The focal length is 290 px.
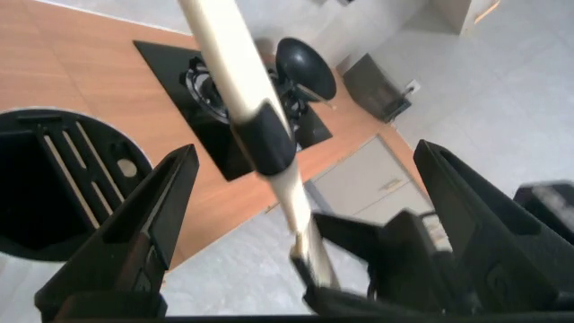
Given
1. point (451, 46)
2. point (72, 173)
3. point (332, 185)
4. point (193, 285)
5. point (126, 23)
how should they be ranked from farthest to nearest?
1. point (332, 185)
2. point (451, 46)
3. point (193, 285)
4. point (126, 23)
5. point (72, 173)

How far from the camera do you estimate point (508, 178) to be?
1696mm

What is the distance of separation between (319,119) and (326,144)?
0.454 feet

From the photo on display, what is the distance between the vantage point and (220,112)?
777 millimetres

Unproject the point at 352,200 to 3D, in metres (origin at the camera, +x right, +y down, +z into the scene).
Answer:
(0.438, 0.233, 1.998)

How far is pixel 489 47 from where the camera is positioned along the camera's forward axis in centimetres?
158.8

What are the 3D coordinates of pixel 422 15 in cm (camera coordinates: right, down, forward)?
(76.7, -85.0, 165.8)

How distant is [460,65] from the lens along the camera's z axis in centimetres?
167.2

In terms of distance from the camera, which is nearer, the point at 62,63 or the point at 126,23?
the point at 62,63

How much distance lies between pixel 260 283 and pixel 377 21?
4.993 ft

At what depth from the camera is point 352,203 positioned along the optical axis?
2.004m

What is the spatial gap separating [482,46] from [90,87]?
184.9cm

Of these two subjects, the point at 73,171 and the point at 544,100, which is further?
the point at 544,100

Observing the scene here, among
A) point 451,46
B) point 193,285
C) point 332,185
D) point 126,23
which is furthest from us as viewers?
point 332,185

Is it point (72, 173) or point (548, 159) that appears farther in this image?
point (548, 159)

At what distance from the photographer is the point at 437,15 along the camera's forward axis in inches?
64.18

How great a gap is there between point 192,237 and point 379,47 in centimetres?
171.5

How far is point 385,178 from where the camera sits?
1.792m

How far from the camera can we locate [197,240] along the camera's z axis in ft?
1.706

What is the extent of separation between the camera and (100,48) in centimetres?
60.5

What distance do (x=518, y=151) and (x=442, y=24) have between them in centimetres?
82.2

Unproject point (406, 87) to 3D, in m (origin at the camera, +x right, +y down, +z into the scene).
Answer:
(0.740, -0.486, 1.823)

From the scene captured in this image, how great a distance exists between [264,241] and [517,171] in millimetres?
1490
